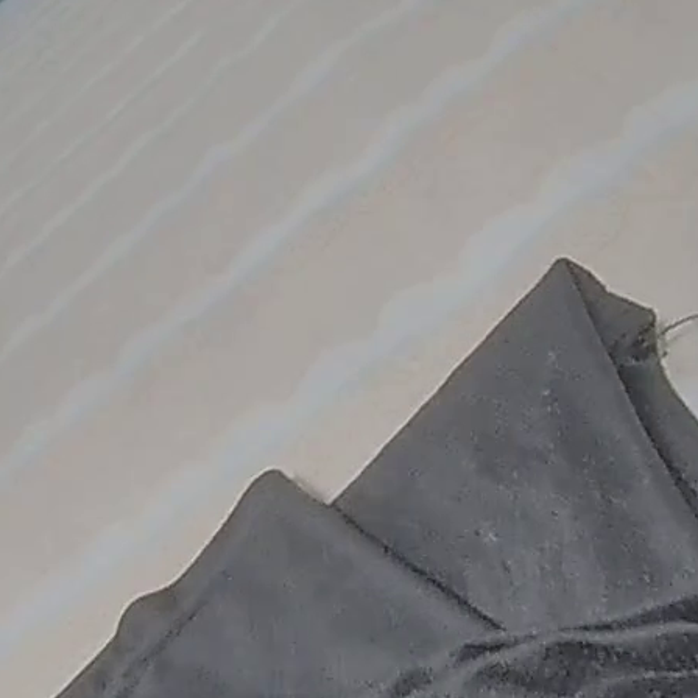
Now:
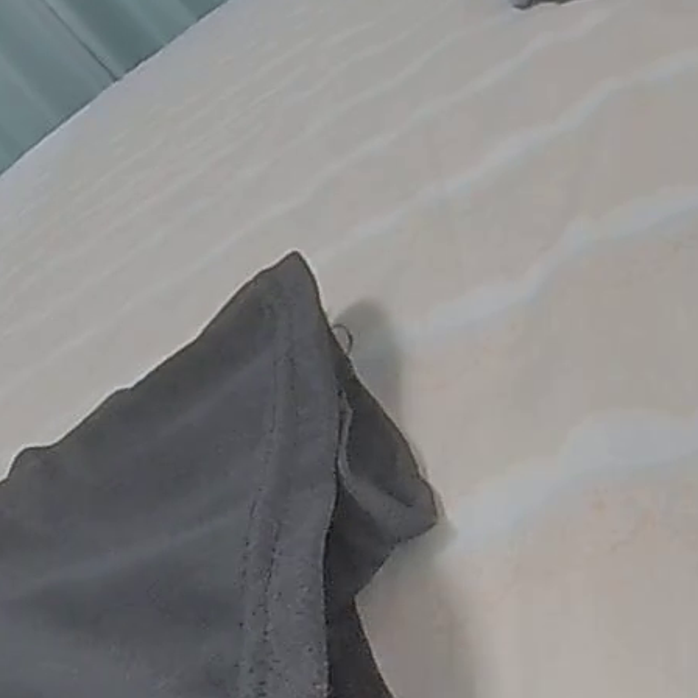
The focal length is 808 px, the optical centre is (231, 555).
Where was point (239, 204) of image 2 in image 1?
[247, 190]
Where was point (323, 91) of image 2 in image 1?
[278, 40]
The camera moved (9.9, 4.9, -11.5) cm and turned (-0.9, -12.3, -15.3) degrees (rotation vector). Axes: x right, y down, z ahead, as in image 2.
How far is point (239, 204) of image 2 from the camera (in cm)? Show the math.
Same point in image 1: (247, 190)
Lens distortion: too large to triangulate
Depth by eye: about 38.3 cm
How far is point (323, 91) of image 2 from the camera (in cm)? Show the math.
Same point in image 1: (278, 40)
Lens distortion: too large to triangulate
Depth by eye: about 42.4 cm
